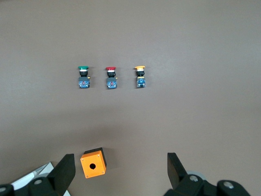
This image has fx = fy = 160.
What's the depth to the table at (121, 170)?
The camera is 633 millimetres from the table at (121, 170).
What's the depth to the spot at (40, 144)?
The camera is 612 millimetres from the spot at (40, 144).
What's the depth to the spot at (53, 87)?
The camera is 593 millimetres from the spot at (53, 87).
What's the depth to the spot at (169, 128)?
The camera is 623 millimetres from the spot at (169, 128).
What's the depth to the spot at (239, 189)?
The camera is 92 millimetres from the spot at (239, 189).
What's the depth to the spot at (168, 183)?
The camera is 645 millimetres from the spot at (168, 183).
